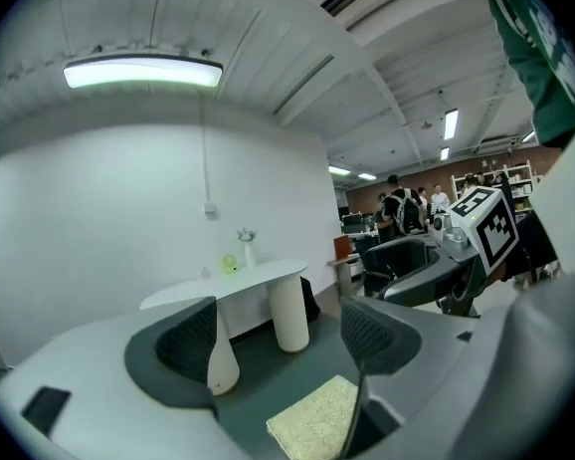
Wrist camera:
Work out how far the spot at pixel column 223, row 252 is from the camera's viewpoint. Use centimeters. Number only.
134.1
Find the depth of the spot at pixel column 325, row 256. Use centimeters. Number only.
232.9
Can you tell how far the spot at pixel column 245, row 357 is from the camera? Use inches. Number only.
43.5
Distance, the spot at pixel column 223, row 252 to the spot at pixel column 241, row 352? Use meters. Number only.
0.999
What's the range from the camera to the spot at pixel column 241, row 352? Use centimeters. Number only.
117.4
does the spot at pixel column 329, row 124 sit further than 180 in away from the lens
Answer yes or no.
No.
